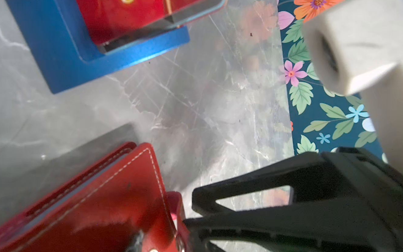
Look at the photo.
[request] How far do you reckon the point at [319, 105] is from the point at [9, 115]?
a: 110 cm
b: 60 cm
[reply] b
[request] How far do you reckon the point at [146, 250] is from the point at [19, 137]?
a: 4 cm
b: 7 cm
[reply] b
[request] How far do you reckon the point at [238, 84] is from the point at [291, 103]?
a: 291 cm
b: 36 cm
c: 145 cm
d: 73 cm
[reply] b
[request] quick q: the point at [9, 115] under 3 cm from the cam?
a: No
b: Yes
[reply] a
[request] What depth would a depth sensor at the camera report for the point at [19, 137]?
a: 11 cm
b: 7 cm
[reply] b
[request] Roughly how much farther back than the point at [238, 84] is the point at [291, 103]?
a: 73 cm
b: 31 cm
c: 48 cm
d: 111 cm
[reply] b
